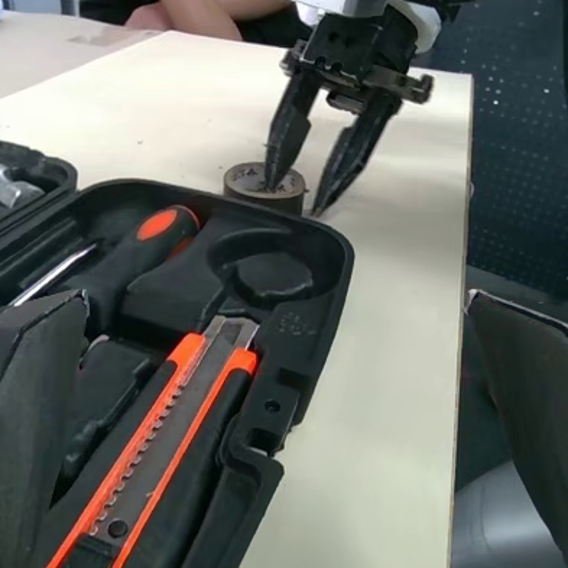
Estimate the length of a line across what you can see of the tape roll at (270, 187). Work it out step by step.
Real size ≈ 4.9 cm
Opposite edges: (224, 176), (304, 195)
Apparent size = sqrt((304 - 224)^2 + (195 - 176)^2) = 82 px
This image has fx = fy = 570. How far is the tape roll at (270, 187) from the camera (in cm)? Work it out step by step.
Distance = focal length * real size / apparent size = 570 * 4.9 / 82 = 34.1 cm
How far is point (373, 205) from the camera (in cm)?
34.4
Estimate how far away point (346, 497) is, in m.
0.171
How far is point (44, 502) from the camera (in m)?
0.081
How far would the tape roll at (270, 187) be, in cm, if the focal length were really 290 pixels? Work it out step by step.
Distance = focal length * real size / apparent size = 290 * 4.9 / 82 = 17.3 cm
